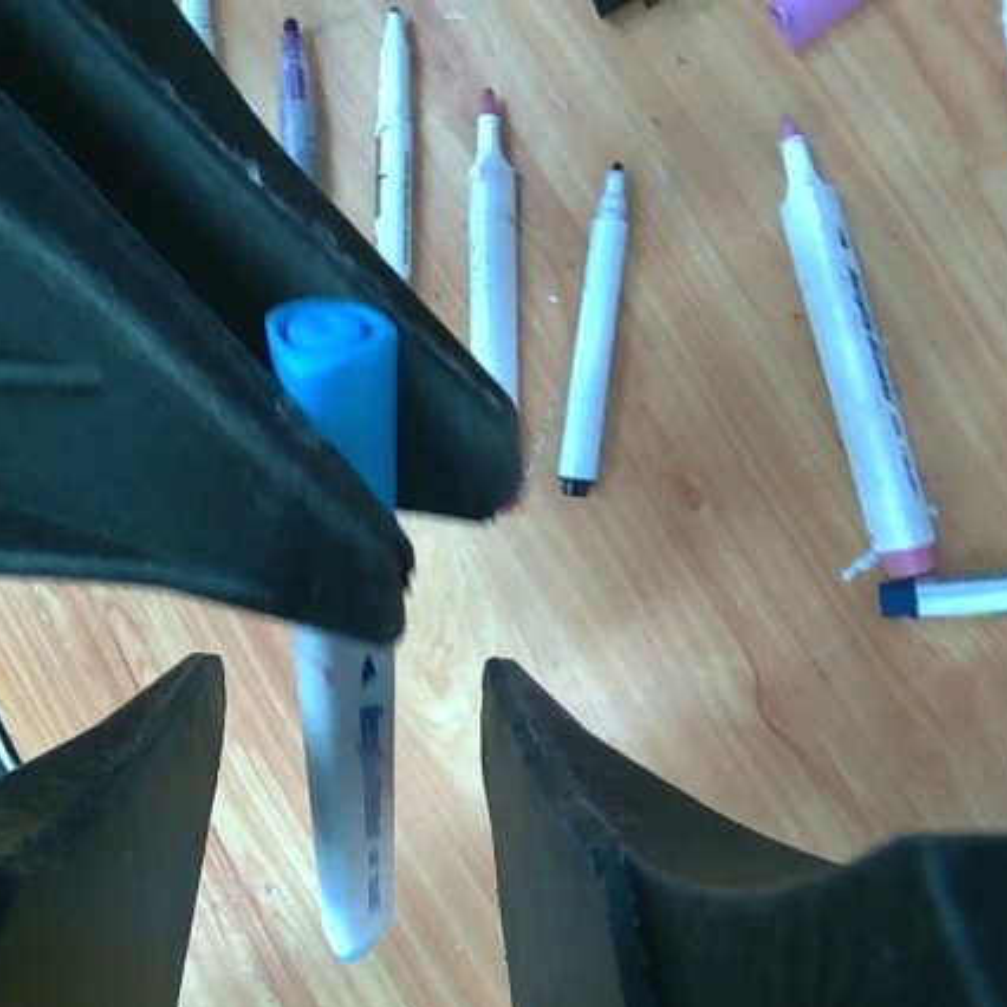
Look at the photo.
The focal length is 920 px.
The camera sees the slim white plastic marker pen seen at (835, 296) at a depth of 8 in.
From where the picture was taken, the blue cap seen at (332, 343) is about 3 in away.
